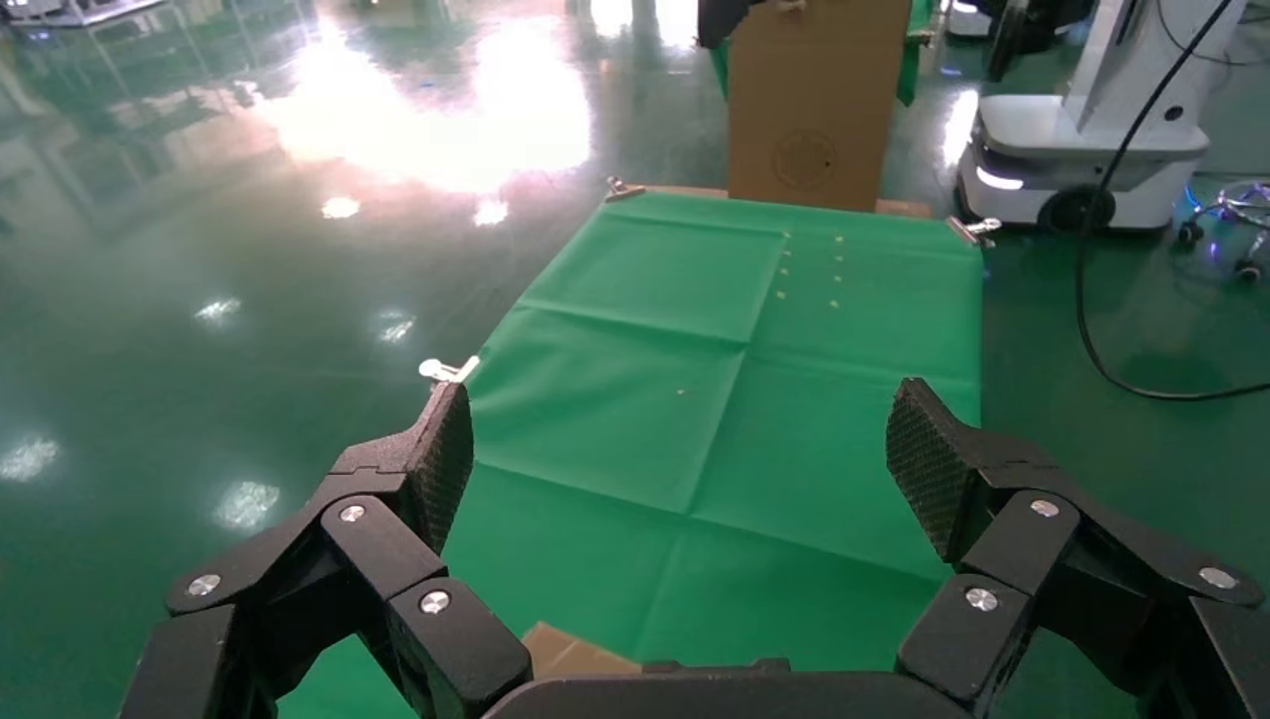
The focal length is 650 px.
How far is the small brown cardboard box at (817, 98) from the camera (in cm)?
153.3
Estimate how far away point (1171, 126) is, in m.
1.74
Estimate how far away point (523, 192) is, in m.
2.42
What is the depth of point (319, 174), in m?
2.53
